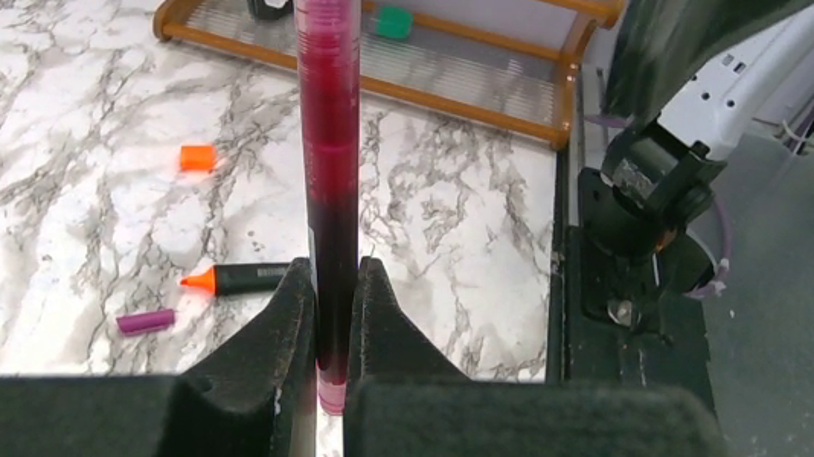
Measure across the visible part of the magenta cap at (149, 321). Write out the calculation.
True size ≈ 4.0 cm
Opposite edges: (119, 327), (174, 317)
Size in the image = √((174 - 119)² + (327 - 317)²) = 56 px
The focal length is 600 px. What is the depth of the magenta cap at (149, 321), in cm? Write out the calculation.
Depth = focal length · true size / size in the image = 600 · 4.0 / 56 = 42.9 cm
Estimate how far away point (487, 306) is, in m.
0.522
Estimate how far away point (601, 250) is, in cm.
57.2
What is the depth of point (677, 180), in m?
0.478
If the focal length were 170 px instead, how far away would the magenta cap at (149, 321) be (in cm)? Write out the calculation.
Depth = focal length · true size / size in the image = 170 · 4.0 / 56 = 12.1 cm
